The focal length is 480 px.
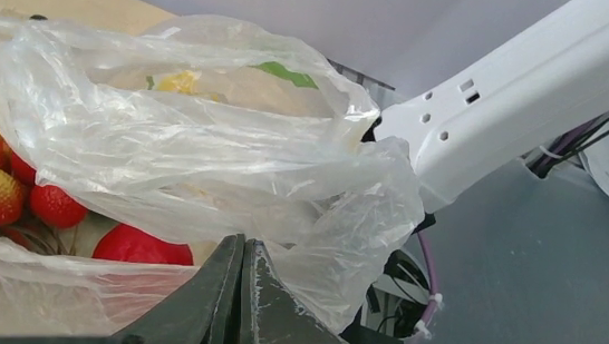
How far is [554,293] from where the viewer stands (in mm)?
523

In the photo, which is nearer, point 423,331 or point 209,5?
point 423,331

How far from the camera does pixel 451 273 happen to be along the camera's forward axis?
0.49m

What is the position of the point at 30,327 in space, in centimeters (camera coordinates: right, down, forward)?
(-18.2, 10.4, 30.3)

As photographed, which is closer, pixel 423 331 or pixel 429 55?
pixel 423 331

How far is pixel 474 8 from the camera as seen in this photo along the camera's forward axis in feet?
1.81

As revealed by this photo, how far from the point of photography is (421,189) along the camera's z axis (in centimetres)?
29.8

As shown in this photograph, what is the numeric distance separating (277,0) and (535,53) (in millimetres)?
378

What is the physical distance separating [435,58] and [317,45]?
5.81 inches

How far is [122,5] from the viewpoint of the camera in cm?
56.5

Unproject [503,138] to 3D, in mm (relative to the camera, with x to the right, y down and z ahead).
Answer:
(111, -19, 277)

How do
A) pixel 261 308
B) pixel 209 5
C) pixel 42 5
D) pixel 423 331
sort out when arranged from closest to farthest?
1. pixel 261 308
2. pixel 423 331
3. pixel 42 5
4. pixel 209 5

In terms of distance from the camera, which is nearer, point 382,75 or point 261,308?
point 261,308

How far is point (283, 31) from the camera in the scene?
60.6 cm

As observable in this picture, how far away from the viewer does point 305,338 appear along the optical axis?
0.08 meters

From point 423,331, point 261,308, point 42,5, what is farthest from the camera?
point 42,5

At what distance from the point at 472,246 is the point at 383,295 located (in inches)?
5.70

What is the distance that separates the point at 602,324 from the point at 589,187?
8.62 inches

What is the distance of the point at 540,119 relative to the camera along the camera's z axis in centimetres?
26.7

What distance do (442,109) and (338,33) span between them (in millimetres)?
333

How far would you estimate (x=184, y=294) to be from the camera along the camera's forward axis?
0.10m

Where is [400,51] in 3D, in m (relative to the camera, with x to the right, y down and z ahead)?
(0.119, -0.150, 0.608)

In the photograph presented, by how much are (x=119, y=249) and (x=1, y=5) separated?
1.163 feet
